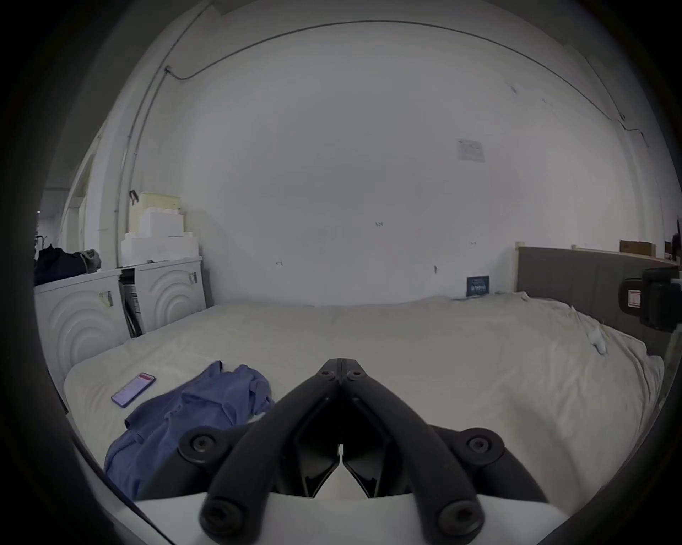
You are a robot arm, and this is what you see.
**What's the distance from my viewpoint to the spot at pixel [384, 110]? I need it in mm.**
1032 millimeters.

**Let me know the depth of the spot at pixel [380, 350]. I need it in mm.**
The camera is 597 millimeters from the spot at pixel [380, 350].

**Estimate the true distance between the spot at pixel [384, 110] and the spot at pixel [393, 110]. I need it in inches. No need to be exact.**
Just about 2 inches.

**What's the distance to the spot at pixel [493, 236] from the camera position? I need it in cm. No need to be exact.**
Looks like 106 centimeters.

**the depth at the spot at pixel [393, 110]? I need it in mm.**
The depth is 1025 millimeters.

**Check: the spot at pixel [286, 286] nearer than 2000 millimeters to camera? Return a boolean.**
true

